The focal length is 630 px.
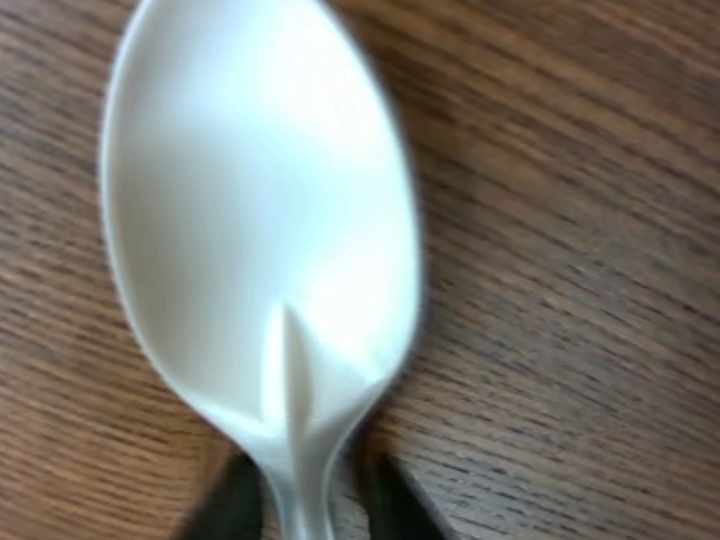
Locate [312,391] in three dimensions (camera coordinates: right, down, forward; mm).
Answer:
(-7, 16, 84)

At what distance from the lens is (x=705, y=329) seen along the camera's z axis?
0.09 metres

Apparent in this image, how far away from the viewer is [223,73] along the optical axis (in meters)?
0.07

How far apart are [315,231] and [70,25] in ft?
0.13

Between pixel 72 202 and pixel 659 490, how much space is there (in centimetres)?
9.8

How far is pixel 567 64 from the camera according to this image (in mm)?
79

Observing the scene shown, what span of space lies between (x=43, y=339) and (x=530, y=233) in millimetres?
71

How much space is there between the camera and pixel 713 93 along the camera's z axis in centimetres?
8.2

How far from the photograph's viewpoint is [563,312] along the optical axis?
0.297 feet

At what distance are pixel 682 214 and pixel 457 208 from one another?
1.19 inches

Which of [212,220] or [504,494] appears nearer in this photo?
[212,220]

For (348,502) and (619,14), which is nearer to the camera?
(619,14)

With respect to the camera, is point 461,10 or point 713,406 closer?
point 461,10

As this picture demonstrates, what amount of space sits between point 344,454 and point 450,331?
25mm

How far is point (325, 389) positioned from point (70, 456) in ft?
0.14

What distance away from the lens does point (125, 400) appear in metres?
0.09

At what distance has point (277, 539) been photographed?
0.10m

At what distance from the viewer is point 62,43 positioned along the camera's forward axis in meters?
0.07

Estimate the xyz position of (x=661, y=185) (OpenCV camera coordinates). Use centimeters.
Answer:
(4.0, -1.1, 8.5)

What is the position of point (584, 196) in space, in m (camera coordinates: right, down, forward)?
(0.030, -0.010, 0.085)

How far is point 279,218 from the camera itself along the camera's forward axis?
7.9cm
